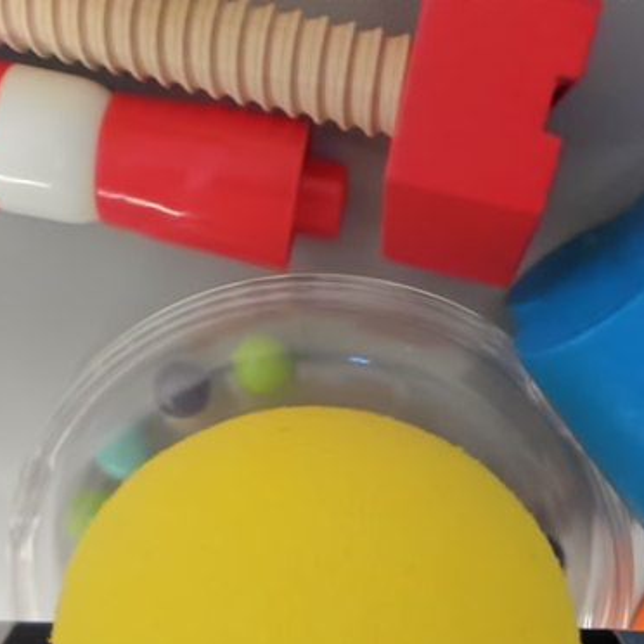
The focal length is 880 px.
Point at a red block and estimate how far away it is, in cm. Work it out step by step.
Position in the image: (475, 151)
Endpoints: (403, 109), (559, 145)
Span in pixels = sqrt((559 - 403)^2 + (145 - 109)^2) = 160 px
Actual span: about 1.6 cm
Distance = focal length * actual span / span in pixels = 880 * 1.6 / 160 = 8.8 cm
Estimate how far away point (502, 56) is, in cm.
8.2
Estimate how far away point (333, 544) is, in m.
0.077
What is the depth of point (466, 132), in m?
0.086
